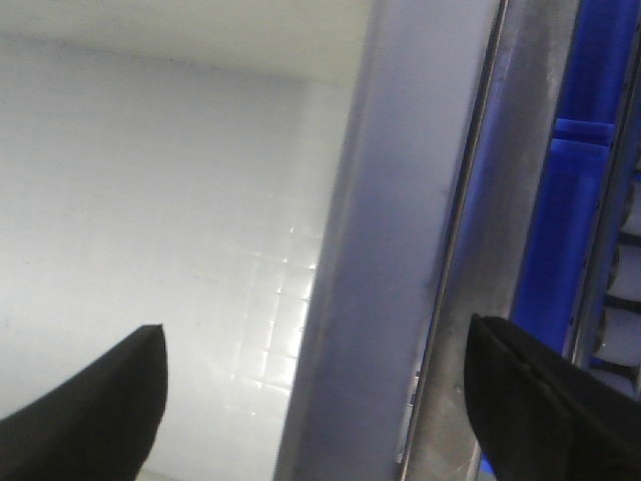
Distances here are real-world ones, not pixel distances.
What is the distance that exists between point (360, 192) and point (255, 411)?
0.770ft

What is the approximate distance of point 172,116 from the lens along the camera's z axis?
0.305 metres

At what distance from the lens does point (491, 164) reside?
0.259 m

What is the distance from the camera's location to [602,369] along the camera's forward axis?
0.280 meters

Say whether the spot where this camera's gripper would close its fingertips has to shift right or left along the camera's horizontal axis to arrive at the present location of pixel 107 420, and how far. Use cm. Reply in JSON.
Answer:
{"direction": "left", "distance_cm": 3.8}

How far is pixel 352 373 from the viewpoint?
0.088m

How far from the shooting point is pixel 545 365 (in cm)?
9.3

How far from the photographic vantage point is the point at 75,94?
0.319 m

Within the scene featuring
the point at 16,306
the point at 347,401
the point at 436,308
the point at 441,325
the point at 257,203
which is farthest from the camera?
the point at 16,306

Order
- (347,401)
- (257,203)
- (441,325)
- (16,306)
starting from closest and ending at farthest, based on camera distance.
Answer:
(347,401)
(441,325)
(257,203)
(16,306)

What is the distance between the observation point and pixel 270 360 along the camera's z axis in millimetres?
290

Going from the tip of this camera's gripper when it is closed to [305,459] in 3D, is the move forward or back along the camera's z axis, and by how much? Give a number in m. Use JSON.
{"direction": "back", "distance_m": 0.035}

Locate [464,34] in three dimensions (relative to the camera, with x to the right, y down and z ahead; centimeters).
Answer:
(2.6, -3.4, 9.1)

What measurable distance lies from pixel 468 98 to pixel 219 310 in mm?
234

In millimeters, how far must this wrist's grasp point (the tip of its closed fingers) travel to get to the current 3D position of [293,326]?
170

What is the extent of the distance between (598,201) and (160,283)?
0.818 ft

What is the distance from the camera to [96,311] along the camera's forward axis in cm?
31.3

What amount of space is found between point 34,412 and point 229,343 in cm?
22.1

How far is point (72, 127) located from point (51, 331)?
0.130 metres

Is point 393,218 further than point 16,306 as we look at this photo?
No

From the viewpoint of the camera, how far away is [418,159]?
91mm

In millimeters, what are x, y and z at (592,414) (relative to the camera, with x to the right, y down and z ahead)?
(42, 29, 77)

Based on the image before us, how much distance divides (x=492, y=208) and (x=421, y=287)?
18.3 cm

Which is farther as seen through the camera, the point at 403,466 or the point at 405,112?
the point at 403,466

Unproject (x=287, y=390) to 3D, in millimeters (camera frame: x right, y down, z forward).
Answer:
(-19, 95, 287)

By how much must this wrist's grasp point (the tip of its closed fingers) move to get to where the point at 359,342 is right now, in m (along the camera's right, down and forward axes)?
(0.007, -0.009, -0.032)

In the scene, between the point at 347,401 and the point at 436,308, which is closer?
the point at 347,401
